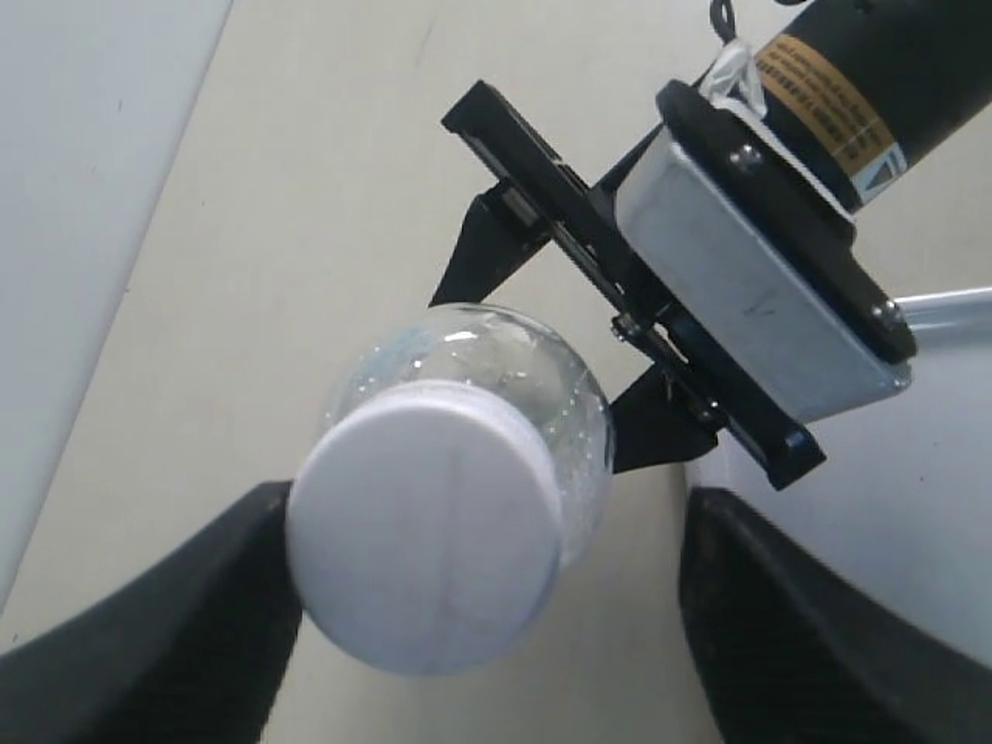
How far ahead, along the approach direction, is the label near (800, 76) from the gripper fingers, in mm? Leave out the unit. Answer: 120
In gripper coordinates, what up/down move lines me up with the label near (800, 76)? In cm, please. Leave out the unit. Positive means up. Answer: 6.5
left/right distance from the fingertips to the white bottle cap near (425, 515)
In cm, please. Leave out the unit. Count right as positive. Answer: -1.0
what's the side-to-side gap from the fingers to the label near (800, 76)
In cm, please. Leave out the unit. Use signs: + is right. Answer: 8.2
